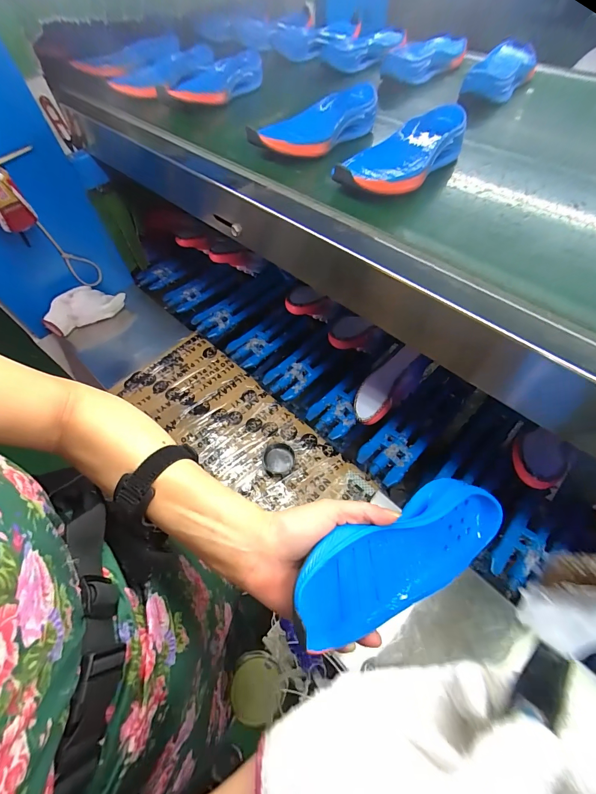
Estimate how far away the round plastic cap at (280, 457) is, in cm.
62.7
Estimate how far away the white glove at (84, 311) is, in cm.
83.5
